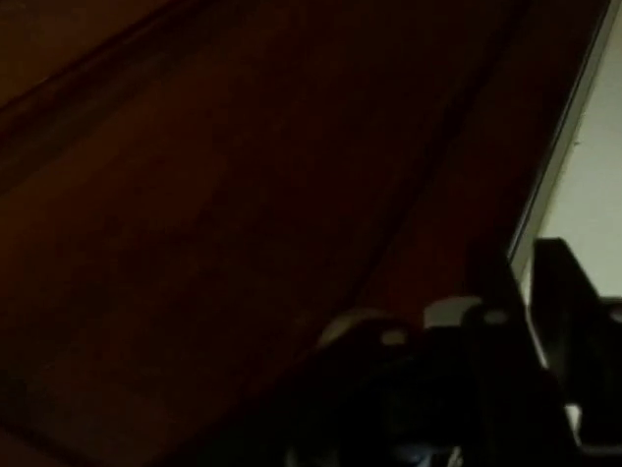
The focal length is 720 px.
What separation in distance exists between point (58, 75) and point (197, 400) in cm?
30.6

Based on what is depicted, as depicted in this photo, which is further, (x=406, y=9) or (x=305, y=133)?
(x=406, y=9)

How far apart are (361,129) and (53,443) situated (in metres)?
0.339

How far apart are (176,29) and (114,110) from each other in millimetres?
132

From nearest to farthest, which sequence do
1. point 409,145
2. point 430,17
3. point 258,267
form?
1. point 258,267
2. point 409,145
3. point 430,17

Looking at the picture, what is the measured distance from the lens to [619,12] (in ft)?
2.445

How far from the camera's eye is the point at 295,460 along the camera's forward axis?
9.7cm

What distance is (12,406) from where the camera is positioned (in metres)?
0.407

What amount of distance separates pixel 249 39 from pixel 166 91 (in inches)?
4.46

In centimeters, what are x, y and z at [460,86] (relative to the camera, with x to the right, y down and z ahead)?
(14.4, -14.2, 67.8)

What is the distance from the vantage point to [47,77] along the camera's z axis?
1.909 feet

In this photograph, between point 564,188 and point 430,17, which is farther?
point 430,17

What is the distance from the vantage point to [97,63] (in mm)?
607

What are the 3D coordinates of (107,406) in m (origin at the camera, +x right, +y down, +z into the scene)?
(-0.110, 0.094, 0.416)

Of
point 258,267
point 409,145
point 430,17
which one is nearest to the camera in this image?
point 258,267

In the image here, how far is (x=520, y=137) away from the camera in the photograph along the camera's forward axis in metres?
0.633

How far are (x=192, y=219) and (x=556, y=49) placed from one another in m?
0.466

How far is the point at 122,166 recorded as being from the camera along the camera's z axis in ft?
1.756

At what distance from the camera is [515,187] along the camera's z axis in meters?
0.584

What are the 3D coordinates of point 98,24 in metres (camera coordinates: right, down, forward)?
(-0.183, -0.183, 0.645)

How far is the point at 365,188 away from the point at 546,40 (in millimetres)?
349

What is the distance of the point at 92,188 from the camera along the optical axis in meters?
0.517

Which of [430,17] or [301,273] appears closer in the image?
[301,273]
